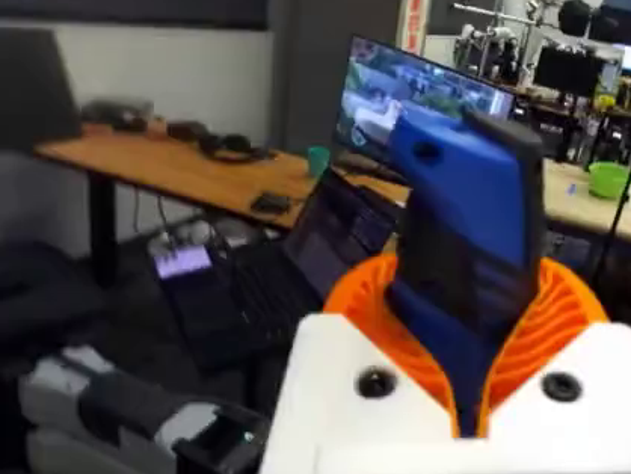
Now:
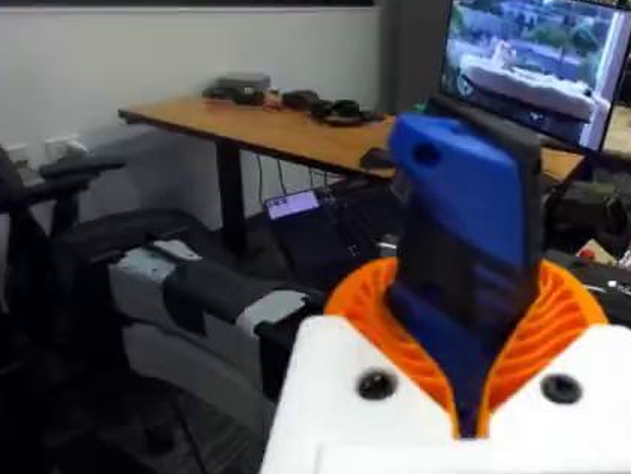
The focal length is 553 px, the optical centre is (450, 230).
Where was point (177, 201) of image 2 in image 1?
[39, 227]
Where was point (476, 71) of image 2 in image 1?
[369, 125]
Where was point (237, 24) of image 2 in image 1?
[118, 44]
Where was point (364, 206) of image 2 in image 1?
[257, 264]
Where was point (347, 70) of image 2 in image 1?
[236, 101]
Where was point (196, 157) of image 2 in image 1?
[63, 185]
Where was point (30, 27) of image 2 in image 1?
out of view
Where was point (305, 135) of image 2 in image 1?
[191, 170]
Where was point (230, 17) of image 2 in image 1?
[110, 36]
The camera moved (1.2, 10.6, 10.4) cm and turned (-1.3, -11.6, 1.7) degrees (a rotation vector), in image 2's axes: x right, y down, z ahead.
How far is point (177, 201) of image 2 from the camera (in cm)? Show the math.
Match in image 1: (39, 227)
Lens distortion: small
Without the rotation = (39, 227) rotated by (1.3, 11.6, -1.7) degrees = (192, 225)
Disparity in y = 225 - 201 = 24 px
Pixels from centre = 225 - 230 = -5 px
Depth = (focal length × move down - pixels from centre × move ahead) / disparity = (553 × 10.6 - (-5) × 10.4) / 24 = (5861.8 - (-52)) / 24 = 5913.8 / 24 = 246.4 cm
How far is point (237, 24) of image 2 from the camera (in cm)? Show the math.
Match in image 1: (118, 44)
Lens distortion: small
Without the rotation = (118, 44) rotated by (1.3, 11.6, -1.7) degrees = (249, 55)
Disparity in y = 55 - 24 = 31 px
Pixels from centre = 55 - 230 = -175 px
Depth = (focal length × move down - pixels from centre × move ahead) / disparity = (553 × 10.6 - (-175) × 10.4) / 31 = (5861.8 - (-1820)) / 31 = 7681.8 / 31 = 247.8 cm
